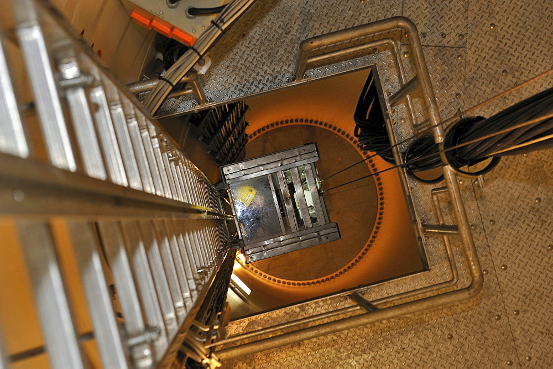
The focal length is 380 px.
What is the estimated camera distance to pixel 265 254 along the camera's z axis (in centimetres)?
409

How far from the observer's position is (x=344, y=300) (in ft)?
10.1

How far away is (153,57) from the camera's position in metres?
2.99

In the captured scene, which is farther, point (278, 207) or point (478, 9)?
point (278, 207)

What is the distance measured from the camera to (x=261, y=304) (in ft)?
13.1

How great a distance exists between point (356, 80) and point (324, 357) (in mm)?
2506

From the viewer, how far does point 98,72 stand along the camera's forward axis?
1076mm

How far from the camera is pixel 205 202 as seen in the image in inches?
109

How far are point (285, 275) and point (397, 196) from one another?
157 cm

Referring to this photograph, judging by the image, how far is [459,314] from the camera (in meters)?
3.03

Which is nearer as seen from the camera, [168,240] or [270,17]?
[168,240]

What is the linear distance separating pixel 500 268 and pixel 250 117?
109 inches

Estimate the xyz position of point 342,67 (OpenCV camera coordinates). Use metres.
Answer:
(0.52, -0.93, 3.06)

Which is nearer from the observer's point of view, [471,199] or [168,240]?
[168,240]

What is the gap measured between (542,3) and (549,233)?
1825 mm

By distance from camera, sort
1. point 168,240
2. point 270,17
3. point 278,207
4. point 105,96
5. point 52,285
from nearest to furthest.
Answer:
point 52,285 < point 105,96 < point 168,240 < point 270,17 < point 278,207

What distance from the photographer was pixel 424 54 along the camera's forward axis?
3115 mm

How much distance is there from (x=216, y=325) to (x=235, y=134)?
2.77 metres

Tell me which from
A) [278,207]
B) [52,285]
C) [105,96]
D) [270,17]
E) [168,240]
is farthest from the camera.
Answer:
[278,207]

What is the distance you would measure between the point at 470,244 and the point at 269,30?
82.4 inches

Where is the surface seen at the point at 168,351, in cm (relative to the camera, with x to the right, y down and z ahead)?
(-31, 49, 111)

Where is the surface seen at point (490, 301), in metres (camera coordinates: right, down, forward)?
(1.69, 0.92, 3.03)

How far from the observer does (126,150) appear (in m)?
1.29
